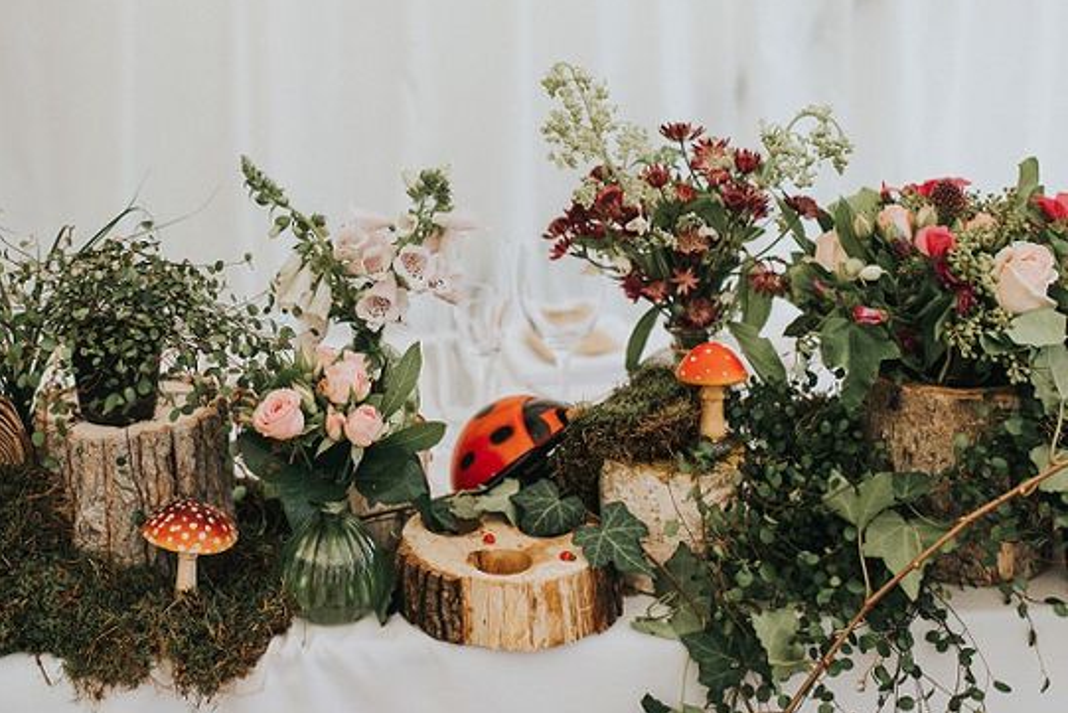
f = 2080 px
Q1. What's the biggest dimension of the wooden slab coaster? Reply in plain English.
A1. Looks like 0.6 feet.

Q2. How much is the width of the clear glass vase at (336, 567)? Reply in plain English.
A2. Best guess: 0.3 feet.

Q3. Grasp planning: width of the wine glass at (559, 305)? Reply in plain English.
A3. 0.3 feet or so.

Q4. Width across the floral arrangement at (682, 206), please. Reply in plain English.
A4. Around 0.7 feet, I'd say.

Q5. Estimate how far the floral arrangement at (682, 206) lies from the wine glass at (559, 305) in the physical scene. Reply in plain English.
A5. I get 1.3 feet.

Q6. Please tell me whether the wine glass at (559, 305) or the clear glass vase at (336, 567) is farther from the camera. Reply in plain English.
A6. The wine glass is further.

